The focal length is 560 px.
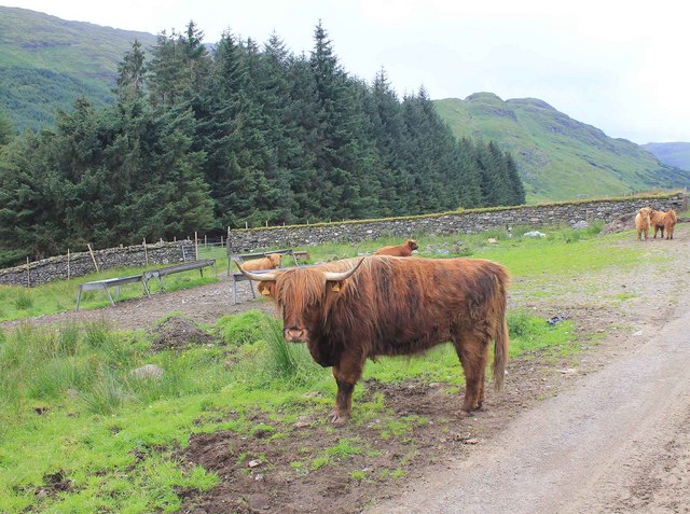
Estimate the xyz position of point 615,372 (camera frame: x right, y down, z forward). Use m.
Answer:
(3.20, 1.37, 6.61)

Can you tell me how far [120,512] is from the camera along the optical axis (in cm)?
435

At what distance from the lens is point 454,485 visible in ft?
14.4

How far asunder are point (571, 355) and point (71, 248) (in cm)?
2980

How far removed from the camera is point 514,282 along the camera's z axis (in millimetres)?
13766

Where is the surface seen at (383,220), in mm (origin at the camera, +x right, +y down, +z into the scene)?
(2025, -1940, 29516)

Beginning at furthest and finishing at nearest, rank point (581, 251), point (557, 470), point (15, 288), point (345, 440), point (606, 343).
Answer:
point (15, 288) > point (581, 251) > point (606, 343) > point (345, 440) > point (557, 470)

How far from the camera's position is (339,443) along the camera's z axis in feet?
17.5

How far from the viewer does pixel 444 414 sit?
19.5 feet

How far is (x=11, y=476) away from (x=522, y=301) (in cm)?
915

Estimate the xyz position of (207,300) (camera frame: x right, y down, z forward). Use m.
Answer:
(-3.99, 1.25, 16.17)

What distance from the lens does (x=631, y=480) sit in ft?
13.6

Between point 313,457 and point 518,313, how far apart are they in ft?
19.0

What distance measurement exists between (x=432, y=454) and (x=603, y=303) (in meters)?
6.77

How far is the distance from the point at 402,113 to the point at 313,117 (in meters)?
21.1

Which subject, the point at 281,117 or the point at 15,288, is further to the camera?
the point at 281,117

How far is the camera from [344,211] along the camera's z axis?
154ft

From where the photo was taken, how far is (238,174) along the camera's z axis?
3803 cm

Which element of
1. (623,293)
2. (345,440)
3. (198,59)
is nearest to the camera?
(345,440)

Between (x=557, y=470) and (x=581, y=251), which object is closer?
(x=557, y=470)

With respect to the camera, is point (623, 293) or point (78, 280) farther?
point (78, 280)

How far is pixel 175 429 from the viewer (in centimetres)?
598

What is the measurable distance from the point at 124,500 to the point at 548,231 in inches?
991
